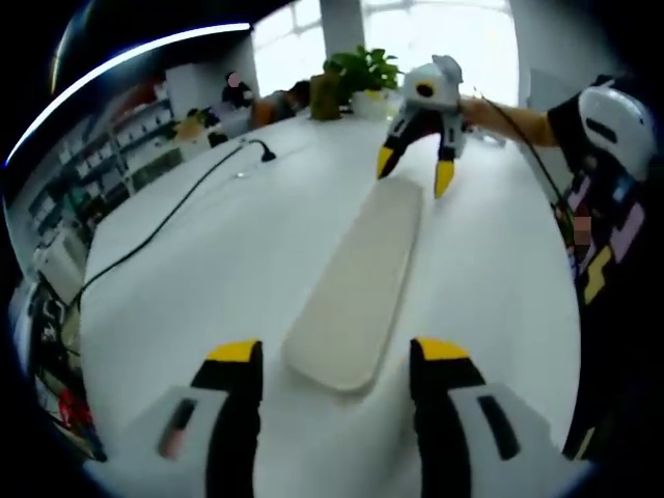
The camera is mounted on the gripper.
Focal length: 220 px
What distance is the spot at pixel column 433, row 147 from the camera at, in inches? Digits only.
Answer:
18.0
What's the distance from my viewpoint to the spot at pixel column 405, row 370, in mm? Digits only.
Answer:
119
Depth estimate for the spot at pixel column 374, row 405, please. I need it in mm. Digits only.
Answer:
104
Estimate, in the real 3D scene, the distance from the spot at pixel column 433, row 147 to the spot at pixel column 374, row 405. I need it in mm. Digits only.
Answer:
532
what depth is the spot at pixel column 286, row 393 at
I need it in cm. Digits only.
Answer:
11.3
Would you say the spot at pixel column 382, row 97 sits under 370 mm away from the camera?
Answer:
Nope
